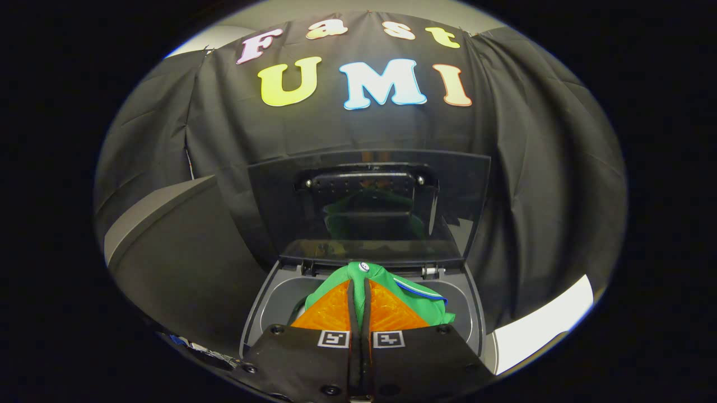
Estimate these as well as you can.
Query: What is the distance between the camera and the washing machine lid at (x=459, y=195)? (in mm) Just the number.
Result: 238
Query: Estimate depth: the open washing machine at (x=262, y=305). (in mm) Just the number.
Result: 240
Query: The washing machine lid at (x=459, y=195) to point (x=345, y=308), how far? (in mm) Just the number.
Result: 226
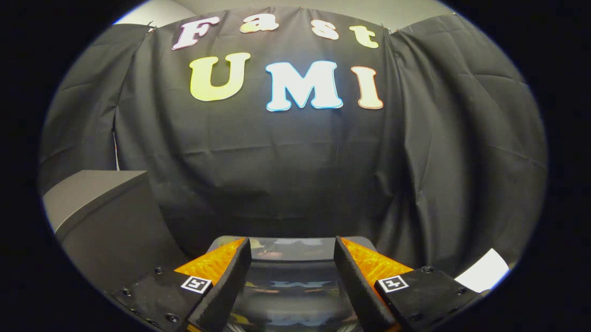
Query: What is the distance between the camera and point (x=286, y=111)? (in mm) Just the number.
Result: 781
Query: Estimate depth: point (x=208, y=112). (in mm) Just the number.
Result: 730
Query: Point (x=208, y=112) to point (x=249, y=196), how far? (in mm) Just the number.
Result: 514
